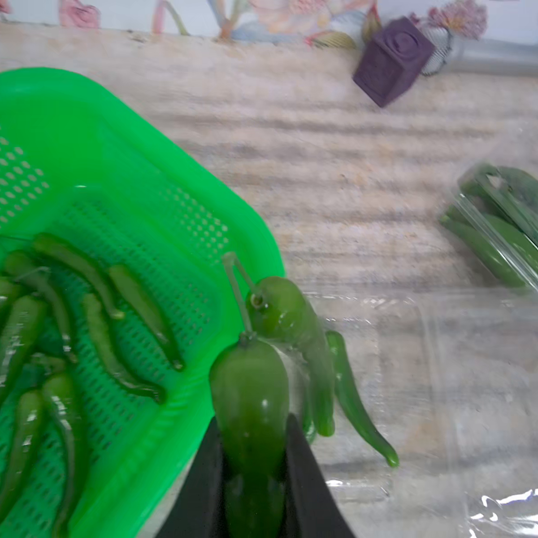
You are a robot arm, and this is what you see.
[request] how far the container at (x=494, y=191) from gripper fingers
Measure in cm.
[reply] about 34.6 cm
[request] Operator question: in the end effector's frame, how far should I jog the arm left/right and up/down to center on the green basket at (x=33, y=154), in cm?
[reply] left by 18.3 cm, up by 5.0 cm
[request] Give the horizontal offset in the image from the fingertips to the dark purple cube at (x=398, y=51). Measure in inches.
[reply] right by 6.1 in
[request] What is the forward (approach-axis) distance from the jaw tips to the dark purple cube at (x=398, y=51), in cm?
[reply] about 32.6 cm
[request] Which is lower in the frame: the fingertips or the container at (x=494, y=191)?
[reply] the fingertips
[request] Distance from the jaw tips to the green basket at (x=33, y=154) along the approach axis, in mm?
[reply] about 199 mm
